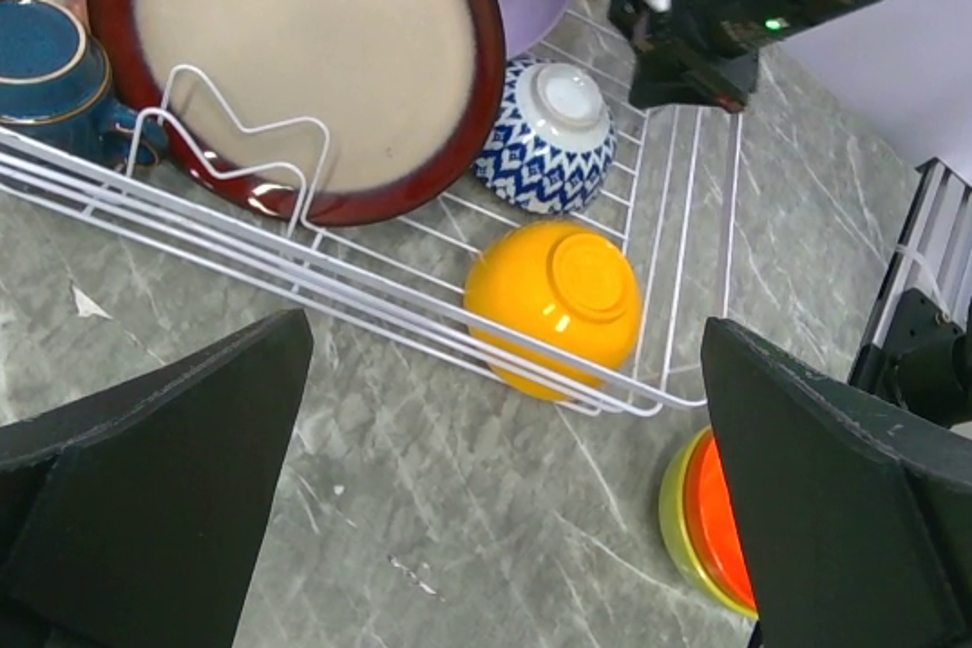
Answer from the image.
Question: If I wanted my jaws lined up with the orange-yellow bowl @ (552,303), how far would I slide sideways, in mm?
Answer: Right by 16mm

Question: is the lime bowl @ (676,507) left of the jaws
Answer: No

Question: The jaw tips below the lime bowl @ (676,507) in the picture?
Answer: No

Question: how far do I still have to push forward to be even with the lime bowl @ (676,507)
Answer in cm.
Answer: 6cm

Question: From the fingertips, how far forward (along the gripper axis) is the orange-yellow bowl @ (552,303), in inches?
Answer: 6in

